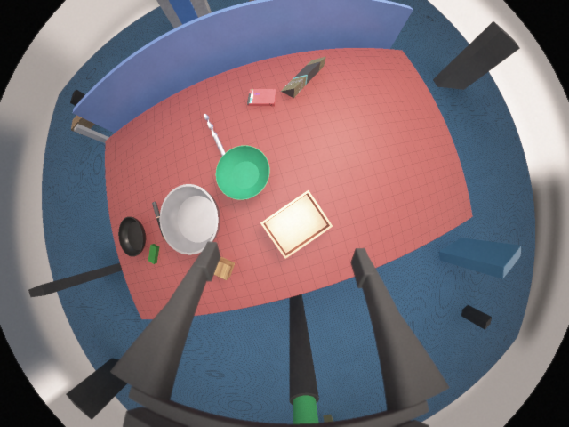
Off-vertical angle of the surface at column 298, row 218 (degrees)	90
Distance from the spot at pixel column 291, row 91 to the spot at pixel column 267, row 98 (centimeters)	5.8
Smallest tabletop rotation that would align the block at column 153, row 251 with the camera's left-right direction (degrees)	72
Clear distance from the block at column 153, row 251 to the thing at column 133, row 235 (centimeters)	1.6
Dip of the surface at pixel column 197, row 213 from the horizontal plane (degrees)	0
